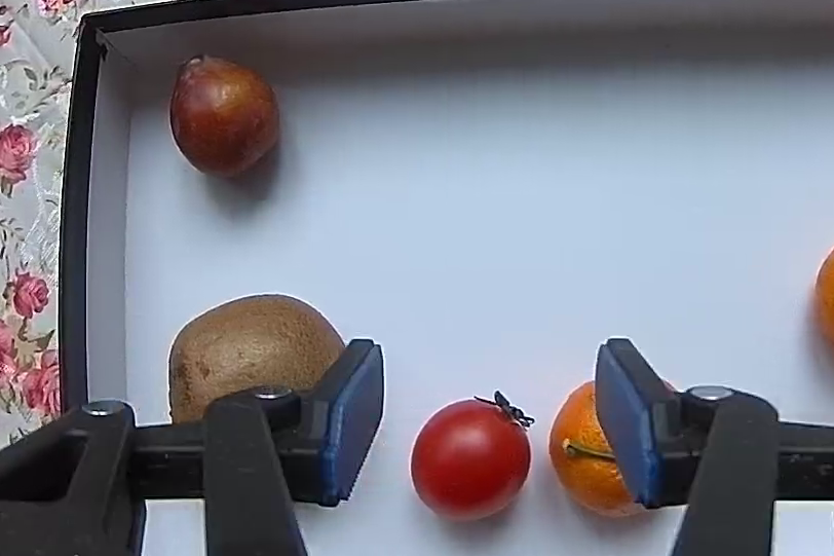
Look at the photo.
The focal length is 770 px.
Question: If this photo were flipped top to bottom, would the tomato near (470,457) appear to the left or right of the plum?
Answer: Right

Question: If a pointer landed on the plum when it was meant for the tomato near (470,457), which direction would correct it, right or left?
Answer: Right

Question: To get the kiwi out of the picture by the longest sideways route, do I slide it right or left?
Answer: Right

